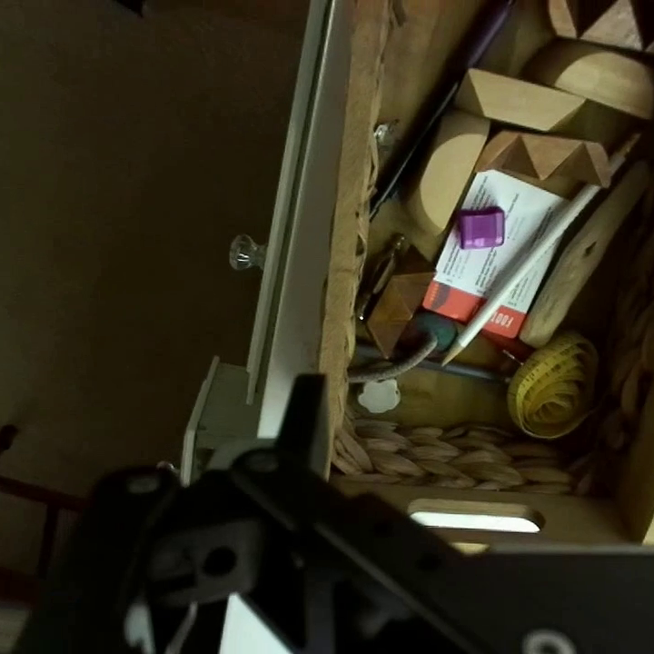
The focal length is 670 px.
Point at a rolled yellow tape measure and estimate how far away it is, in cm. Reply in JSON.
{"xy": [549, 391], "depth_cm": 42.0}
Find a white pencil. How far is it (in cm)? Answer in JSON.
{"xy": [519, 273], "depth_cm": 39.8}
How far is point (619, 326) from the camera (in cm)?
41.0
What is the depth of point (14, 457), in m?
1.54
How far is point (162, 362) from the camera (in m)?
1.45
